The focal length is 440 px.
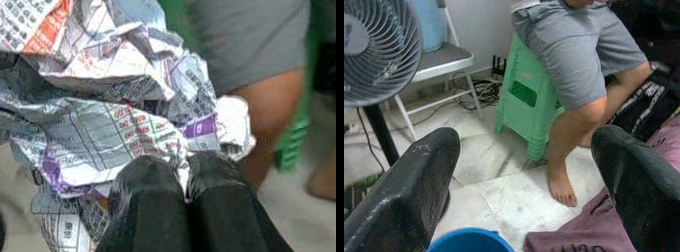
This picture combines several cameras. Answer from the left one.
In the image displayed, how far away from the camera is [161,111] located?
119 mm

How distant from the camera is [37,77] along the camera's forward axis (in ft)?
0.350

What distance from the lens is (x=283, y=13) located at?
2.012ft

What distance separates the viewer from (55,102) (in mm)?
108

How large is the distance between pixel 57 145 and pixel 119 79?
2.4 centimetres

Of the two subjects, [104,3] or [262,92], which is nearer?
[104,3]

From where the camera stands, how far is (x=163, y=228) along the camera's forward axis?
2.61 inches

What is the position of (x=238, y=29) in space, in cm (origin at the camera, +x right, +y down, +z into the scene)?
(9.6, -13.1, 60.8)

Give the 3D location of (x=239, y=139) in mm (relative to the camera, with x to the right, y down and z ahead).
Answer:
(21, 4, 128)

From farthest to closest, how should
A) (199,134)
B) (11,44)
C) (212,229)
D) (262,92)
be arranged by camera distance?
(262,92), (199,134), (11,44), (212,229)

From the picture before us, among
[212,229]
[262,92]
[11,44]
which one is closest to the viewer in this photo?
[212,229]

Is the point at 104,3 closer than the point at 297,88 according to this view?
Yes

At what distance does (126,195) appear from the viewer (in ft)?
0.255

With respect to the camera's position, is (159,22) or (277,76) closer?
(159,22)

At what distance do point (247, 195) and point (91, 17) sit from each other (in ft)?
0.209

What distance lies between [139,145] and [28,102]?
0.030 m

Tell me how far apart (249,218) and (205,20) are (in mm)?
598

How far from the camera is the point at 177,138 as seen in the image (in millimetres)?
110

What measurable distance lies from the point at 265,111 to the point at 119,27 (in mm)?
504

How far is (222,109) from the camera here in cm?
12.9

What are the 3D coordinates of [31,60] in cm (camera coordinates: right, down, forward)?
(-3.2, -1.5, 10.2)

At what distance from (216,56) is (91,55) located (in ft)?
1.737

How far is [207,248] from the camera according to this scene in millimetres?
67
